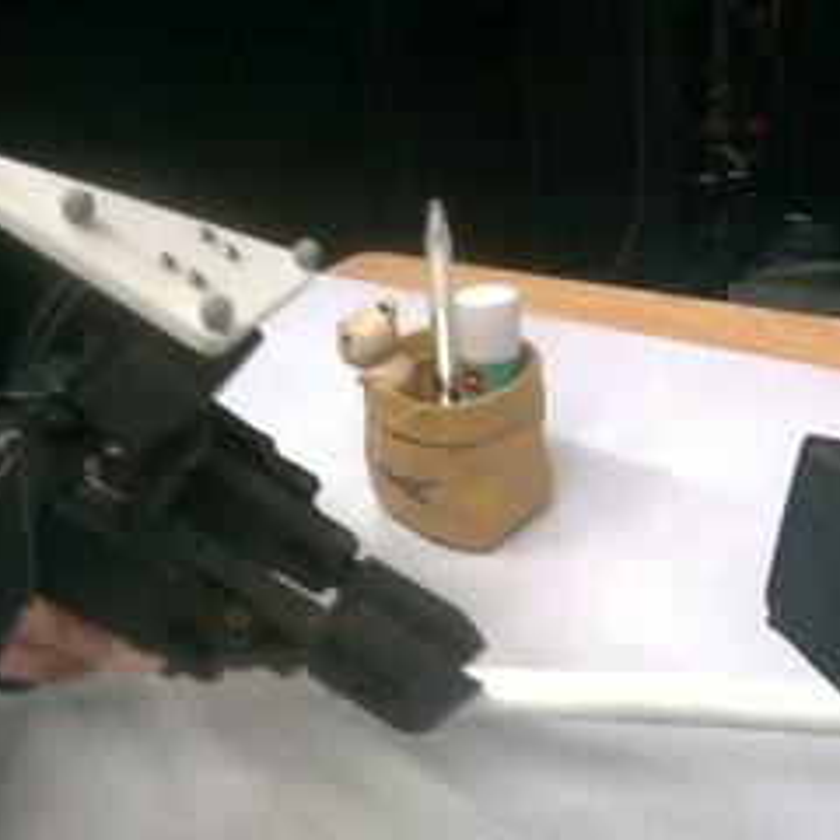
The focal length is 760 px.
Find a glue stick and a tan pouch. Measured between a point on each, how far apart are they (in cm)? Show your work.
Glue stick: at (488, 316), depth ≈ 29.9 cm
Tan pouch: at (460, 456), depth ≈ 30.7 cm
Gap in the image plane ≈ 5.6 cm
Depth gap = 30.7 - 29.9 = 0.8 cm
Straight-line distance = √(gap in the image plane² + depth gap²) = √(5.6² + 0.8²) = 5.7 cm
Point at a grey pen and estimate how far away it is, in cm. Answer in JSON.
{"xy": [439, 236], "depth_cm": 35.1}
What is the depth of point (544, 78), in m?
1.43
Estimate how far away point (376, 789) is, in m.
0.25
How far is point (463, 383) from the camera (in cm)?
31.9
